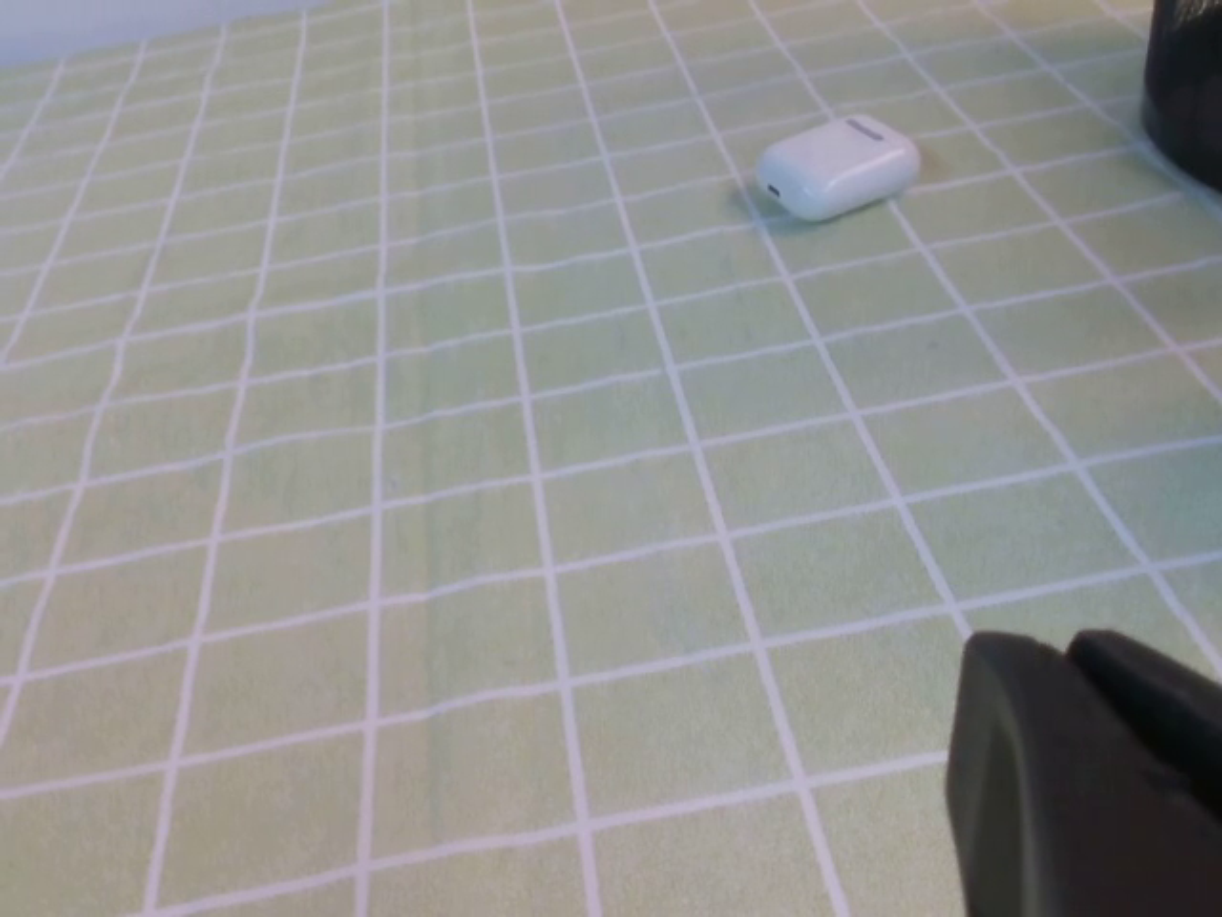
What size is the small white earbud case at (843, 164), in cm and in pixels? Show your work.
True size ≈ 5.4 cm
Edges: (770, 192), (910, 140)
Size in the image = √((910 - 770)² + (192 - 140)²) = 149 px
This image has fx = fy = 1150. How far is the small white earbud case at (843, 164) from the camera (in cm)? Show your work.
Depth = focal length × true size / size in the image = 1150 × 5.4 / 149 = 41.7 cm
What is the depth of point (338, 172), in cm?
52.6
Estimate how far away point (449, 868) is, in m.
0.254
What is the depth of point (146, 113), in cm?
61.6
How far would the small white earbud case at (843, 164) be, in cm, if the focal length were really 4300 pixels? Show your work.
Depth = focal length × true size / size in the image = 4300 × 5.4 / 149 = 155.8 cm
